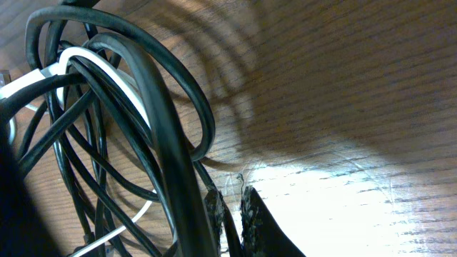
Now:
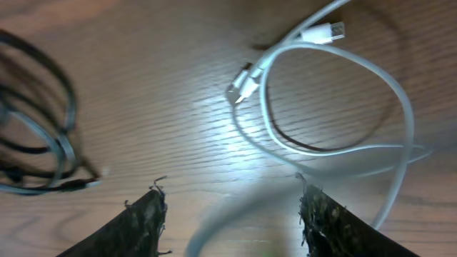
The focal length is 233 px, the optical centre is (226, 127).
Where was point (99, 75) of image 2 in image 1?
[304, 66]
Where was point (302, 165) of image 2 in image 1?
out of view
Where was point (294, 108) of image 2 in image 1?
out of view
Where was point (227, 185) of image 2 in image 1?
out of view
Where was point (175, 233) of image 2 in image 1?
out of view
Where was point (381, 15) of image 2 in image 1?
out of view
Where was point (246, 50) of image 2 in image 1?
out of view
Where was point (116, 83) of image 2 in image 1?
[333, 80]
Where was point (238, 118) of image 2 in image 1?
out of view
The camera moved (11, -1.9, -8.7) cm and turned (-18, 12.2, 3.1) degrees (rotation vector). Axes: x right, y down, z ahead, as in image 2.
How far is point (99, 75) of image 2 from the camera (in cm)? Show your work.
Match in image 1: (304, 66)
Lens distortion: small
Corrected for the turn = (304, 66) rotated by (18, -12.2, -3.1) degrees = (253, -20)
Parallax in x = 253 − 99 = 154 px
Pixels from centre = 253 − 226 = 27 px
Depth = (focal length × move right − pixels from centre × move ahead) / parallax = (233 × 11 − 27 × (-8.7)) / 154 = (2563 − (-234.9)) / 154 = 2797.9 / 154 = 18.2 cm
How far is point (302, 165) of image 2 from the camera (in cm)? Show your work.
Match in image 1: out of view, so can't triangulate
Estimated depth ≈ 19.3 cm
